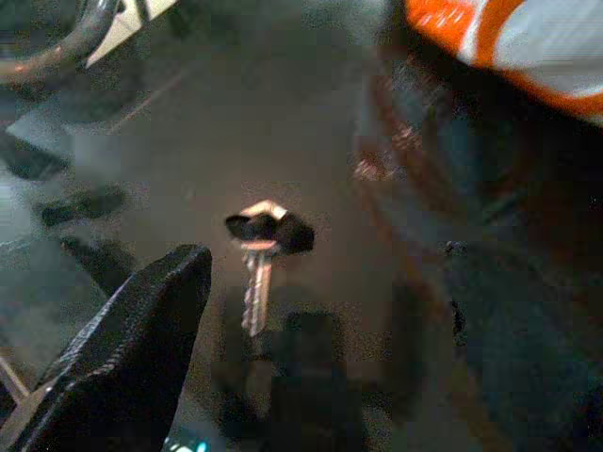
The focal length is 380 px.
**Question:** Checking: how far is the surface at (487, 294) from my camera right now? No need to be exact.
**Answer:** 8 cm

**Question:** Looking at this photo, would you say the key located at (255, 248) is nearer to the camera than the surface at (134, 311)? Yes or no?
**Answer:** no

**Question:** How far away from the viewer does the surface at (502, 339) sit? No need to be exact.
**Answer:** 7 cm

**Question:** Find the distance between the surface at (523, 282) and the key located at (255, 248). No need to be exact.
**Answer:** 9 cm

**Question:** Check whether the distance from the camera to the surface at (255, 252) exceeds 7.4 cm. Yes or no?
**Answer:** yes

